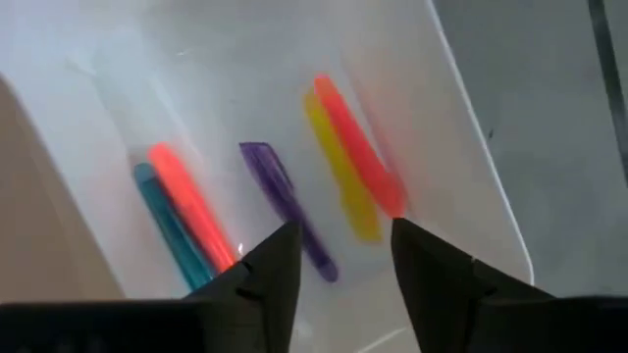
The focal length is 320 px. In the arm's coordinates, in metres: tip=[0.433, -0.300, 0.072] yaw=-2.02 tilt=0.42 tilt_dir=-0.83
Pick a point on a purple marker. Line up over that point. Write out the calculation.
Purple marker: pixel (265, 165)
Where the gripper would land: (318, 214)
Offset right in the picture ≈ -0.028 m
Offset up in the picture ≈ 0.026 m
Picture right, in the arm's axes = (cos(yaw), sin(yaw)) = (cos(-2.02), sin(-2.02)) = (-0.434, -0.901)
Picture up, in the arm's axes = (-sin(yaw), cos(yaw)) = (0.901, -0.434)
Move = offset right × picture right + offset up × picture up = -0.028 × (-0.434, -0.901) + 0.026 × (0.901, -0.434) = (0.036, 0.014) m
New position = tip + move = (0.433, -0.300) + (0.036, 0.014) = (0.469, -0.286) m
Distance to move = √(0.036² + 0.014²) = 0.039 m
Already lined up (within 0.02 m)? 0.039 ≥ 0.02, so no
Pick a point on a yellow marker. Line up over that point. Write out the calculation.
Yellow marker: pixel (358, 205)
Where the gripper would land: (318, 214)
Offset right in the picture ≈ 0.022 m
Offset up in the picture ≈ 0.005 m
Picture right, in the arm's axes = (cos(yaw), sin(yaw)) = (cos(-2.02), sin(-2.02)) = (-0.434, -0.901)
Picture up, in the arm's axes = (-sin(yaw), cos(yaw)) = (0.901, -0.434)
Move = offset right × picture right + offset up × picture up = 0.022 × (-0.434, -0.901) + 0.005 × (0.901, -0.434) = (-0.005, -0.022) m
New position = tip + move = (0.433, -0.300) + (-0.005, -0.022) = (0.428, -0.322) m
Distance to move = √((-0.005)² + (-0.022)²) = 0.023 m
Already lined up (within 0.02 m)? 0.023 ≥ 0.02, so no
